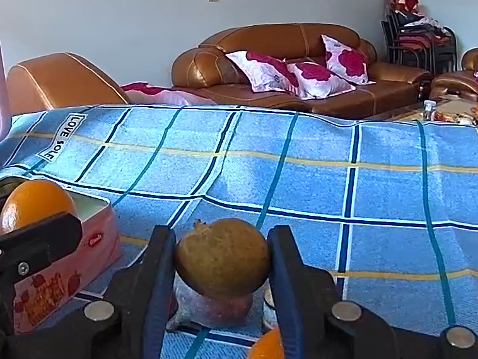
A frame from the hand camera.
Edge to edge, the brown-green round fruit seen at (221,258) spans 28 mm.
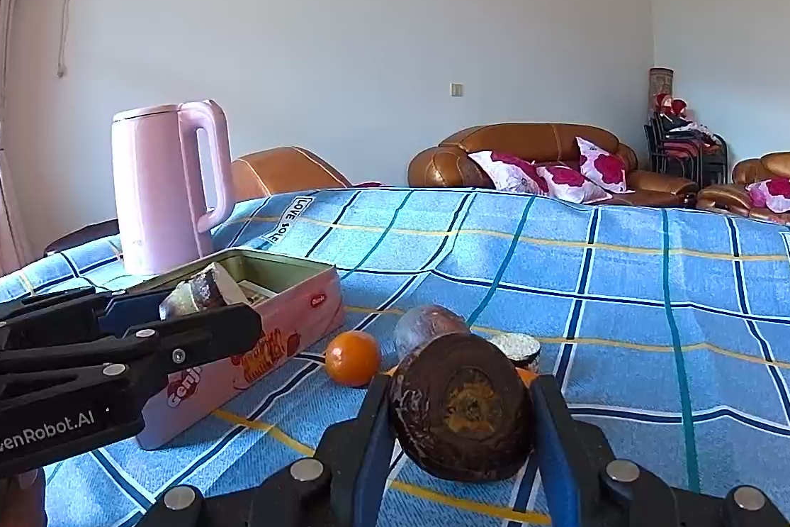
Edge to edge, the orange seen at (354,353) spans 34 mm.
